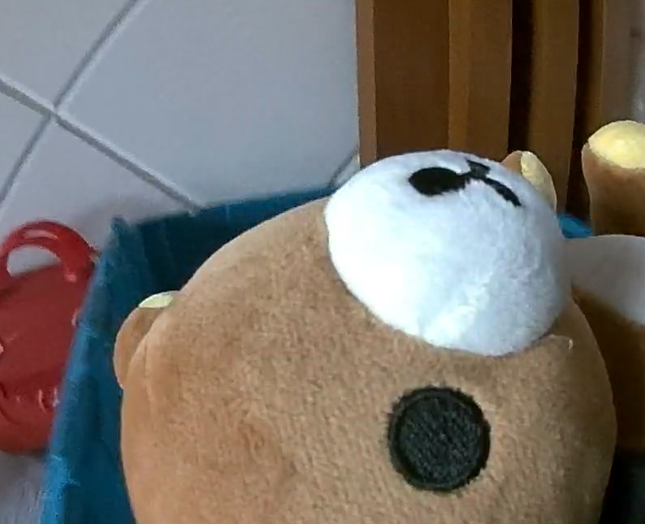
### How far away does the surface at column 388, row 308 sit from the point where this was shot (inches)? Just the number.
3.2

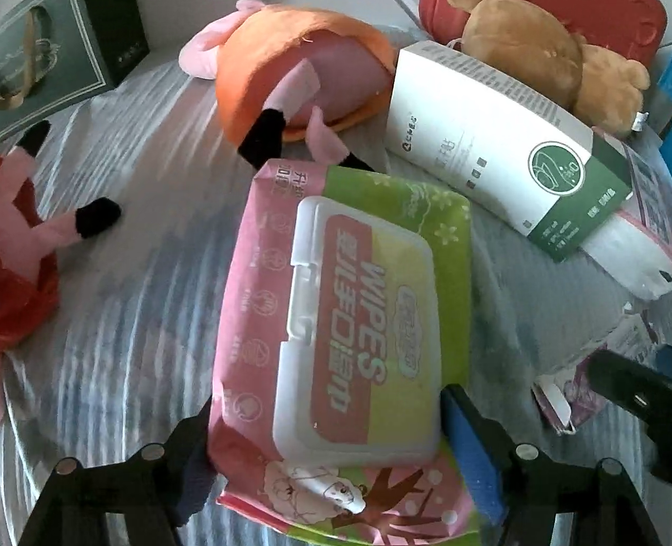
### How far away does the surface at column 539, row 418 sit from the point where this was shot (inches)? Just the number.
5.0

